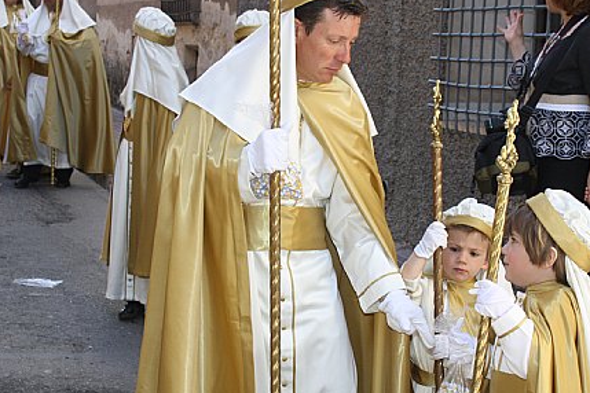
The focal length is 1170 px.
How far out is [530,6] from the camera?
738 centimetres

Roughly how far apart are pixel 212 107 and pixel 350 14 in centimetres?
50

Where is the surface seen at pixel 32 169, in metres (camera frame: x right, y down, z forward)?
(-2.66, -0.27, 11.92)

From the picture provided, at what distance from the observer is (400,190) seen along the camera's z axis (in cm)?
887

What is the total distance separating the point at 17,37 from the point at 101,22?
1023 centimetres

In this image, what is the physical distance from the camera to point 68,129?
1133 centimetres

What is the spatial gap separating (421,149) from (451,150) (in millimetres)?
451

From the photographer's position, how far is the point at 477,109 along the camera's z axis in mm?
7834

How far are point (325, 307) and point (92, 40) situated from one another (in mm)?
8124

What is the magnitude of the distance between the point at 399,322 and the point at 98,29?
63.9 ft

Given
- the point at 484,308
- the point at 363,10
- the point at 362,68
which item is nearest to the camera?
the point at 484,308

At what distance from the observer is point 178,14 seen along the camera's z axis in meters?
15.9

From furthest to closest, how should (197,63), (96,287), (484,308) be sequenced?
1. (197,63)
2. (96,287)
3. (484,308)

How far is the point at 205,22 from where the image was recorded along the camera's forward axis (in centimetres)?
1472

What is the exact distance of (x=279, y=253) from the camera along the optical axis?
3.31 metres

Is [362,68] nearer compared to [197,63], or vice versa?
[362,68]

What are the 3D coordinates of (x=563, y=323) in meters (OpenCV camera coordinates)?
(0.73, 0.35, 3.16)

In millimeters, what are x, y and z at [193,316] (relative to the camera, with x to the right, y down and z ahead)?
(-296, 351, 3418)

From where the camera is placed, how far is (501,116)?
488 cm

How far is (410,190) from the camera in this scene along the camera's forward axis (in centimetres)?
872

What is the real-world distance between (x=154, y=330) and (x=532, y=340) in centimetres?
111

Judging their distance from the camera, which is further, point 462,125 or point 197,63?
point 197,63

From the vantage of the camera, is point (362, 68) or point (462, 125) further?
point (362, 68)
